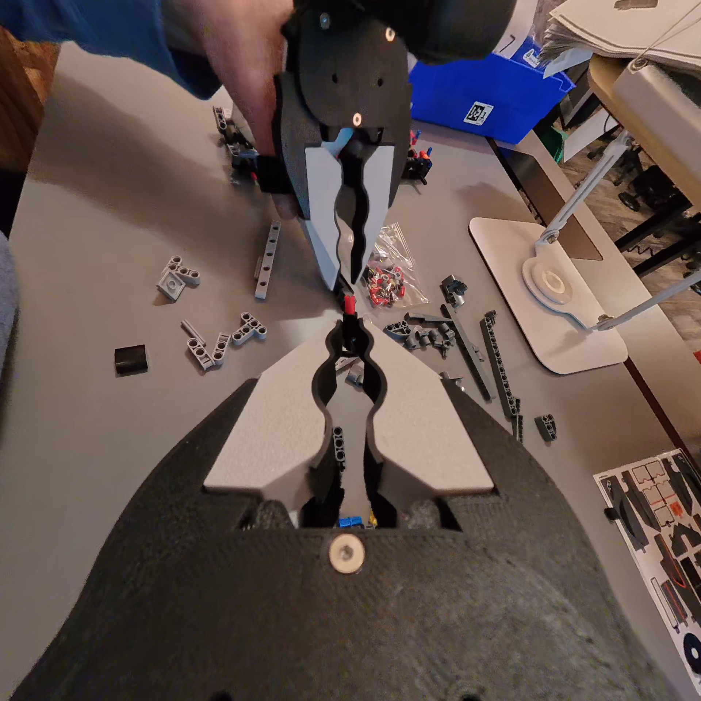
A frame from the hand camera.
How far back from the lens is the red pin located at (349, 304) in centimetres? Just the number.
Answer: 14.1
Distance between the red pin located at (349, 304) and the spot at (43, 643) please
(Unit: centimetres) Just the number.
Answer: 20.2
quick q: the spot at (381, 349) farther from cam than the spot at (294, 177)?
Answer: no
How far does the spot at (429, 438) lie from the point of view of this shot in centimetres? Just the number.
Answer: 7.5
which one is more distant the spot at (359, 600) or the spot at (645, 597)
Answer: spot at (645, 597)
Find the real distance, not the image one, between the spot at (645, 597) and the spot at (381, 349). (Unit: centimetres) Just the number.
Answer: 32.3
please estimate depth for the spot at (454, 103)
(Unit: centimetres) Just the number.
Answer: 45.5
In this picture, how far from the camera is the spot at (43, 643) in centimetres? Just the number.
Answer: 12.9
